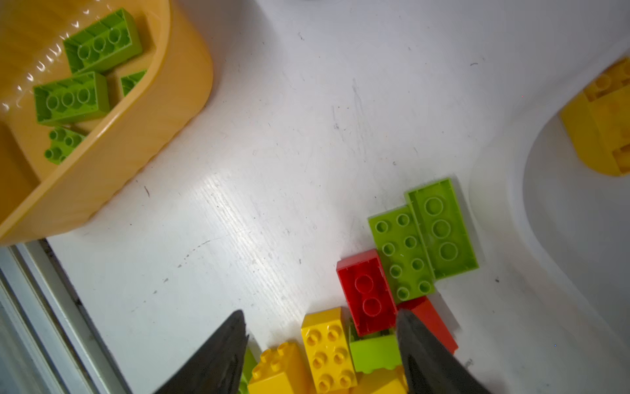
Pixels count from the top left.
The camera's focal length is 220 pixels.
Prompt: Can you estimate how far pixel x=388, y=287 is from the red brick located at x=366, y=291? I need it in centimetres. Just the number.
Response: 1.6

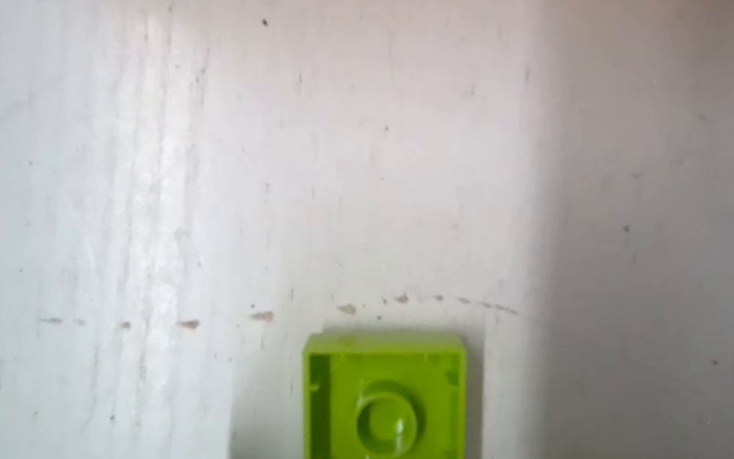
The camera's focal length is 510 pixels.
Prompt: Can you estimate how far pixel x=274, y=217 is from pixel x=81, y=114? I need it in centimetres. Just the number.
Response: 4.6

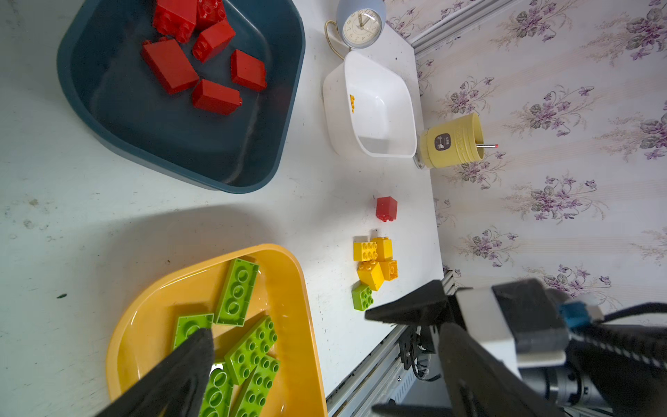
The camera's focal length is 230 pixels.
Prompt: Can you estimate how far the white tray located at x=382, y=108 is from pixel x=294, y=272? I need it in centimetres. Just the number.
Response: 44.0

